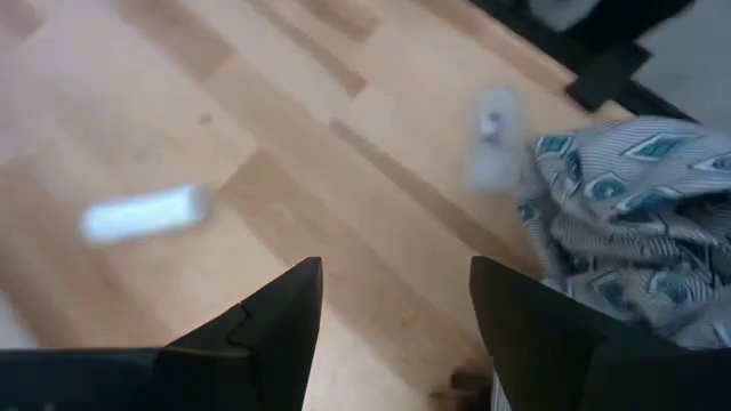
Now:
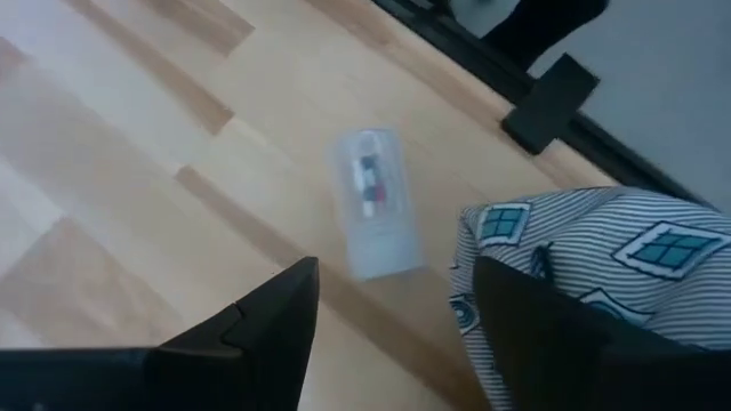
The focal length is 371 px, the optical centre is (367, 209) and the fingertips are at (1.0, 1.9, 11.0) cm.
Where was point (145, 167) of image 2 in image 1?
[308, 118]
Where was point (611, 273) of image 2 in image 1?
[619, 163]
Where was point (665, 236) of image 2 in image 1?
[659, 140]
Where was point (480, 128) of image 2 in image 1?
[548, 92]
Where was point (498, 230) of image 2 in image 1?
[550, 147]
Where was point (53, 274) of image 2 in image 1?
[258, 185]
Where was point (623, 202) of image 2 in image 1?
[635, 124]
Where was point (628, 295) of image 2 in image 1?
[628, 174]
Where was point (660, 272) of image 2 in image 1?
[650, 159]
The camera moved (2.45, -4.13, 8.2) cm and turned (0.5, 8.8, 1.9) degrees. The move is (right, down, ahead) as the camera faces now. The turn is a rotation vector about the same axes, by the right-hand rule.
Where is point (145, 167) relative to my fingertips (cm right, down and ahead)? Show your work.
Match in image 1: (308, 118)
Lens distortion: small
Without the rotation = (308, 118) rotated by (-0.5, -8.8, -1.9) degrees = (245, 121)
Shift in x = 245 − 145 = 100 px
Pixels from centre = 245 − 367 = -122 px
Depth = (focal length × move right − pixels from centre × move ahead) / shift = (371 × 2.45 − (-122) × 8.2) / 100 = (908.95 − (-1000.4)) / 100 = 1909.35 / 100 = 19.1 cm
Right of the camera ≈ -11.6 cm
Down from the camera ≈ -2.2 cm
Offset = (right, down, depth) − fingertips = (-11.6, -2.2, 19.1) − (1.0, 1.9, 11.0) = (-12.6, -4.1, 8.1) cm
Between the fingers? no
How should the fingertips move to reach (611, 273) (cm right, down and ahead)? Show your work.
Match in image 1: (619, 163)
Lens distortion: small
Without the rotation = (619, 163) rotated by (-0.5, -8.8, -1.9) degrees = (541, 163)
Shift in y = 163 − 273 = -110 px
Pixels from centre = 163 − 209 = -46 px
Depth = (focal length × move down − pixels from centre × move ahead) / shift = (371 × (-4.13) − (-46) × 8.2) / (-110) = (-1532.23 − (-377.2)) / (-110) = -1155.03 / (-110) = 10.5 cm
Right of the camera = (x − centre x) × depth / focal length = (611 − 367) × 10.5 / 371 = 6.9 cm
Down from the camera = (y − centre y) × depth / focal length = (273 − 209) × 10.5 / 371 = 1.8 cm
Offset = (right, down, depth) − fingertips = (6.9, 1.8, 10.5) − (1.0, 1.9, 11.0) = (5.9, -0.1, -0.5) cm
Between the fingers? no
